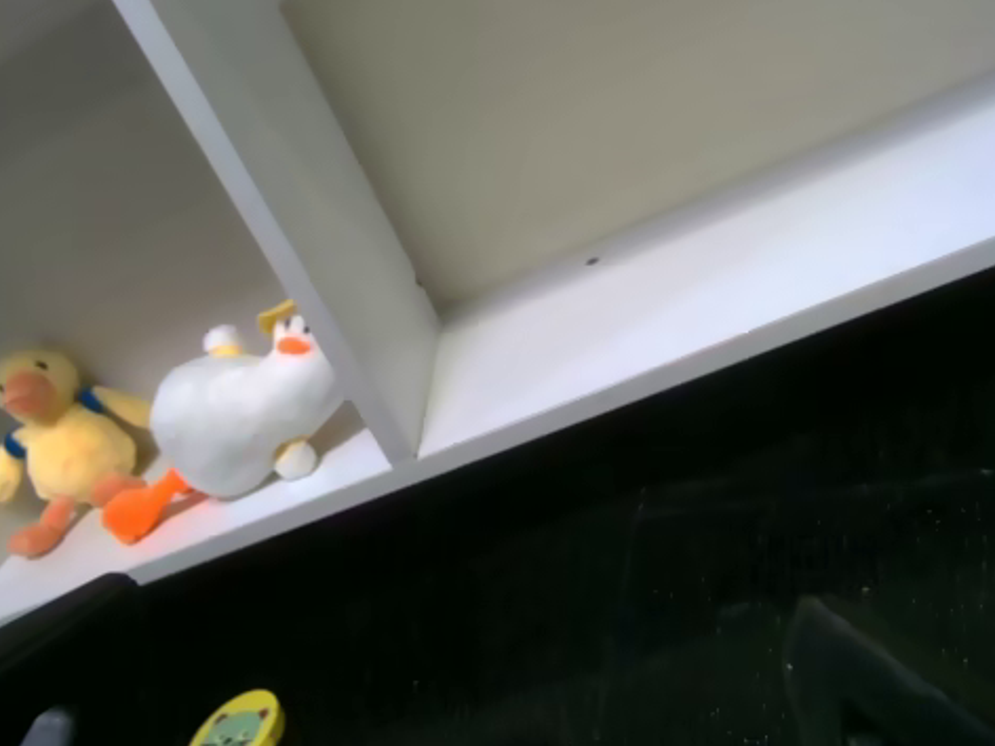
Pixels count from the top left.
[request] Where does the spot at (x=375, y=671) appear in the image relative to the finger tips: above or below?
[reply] Below.
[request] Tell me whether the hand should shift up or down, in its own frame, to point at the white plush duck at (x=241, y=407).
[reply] Down.
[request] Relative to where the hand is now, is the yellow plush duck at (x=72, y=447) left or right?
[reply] Left.
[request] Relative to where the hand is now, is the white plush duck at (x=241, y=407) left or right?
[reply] Left.
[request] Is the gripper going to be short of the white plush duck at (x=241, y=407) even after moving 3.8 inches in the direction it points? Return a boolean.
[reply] True
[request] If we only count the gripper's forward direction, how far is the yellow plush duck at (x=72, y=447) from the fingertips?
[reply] 291 millimeters.
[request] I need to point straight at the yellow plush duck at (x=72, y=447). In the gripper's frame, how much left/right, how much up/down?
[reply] 265 millimeters to the left, 174 millimeters down.
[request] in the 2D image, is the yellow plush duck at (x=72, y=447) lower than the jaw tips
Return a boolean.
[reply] False.
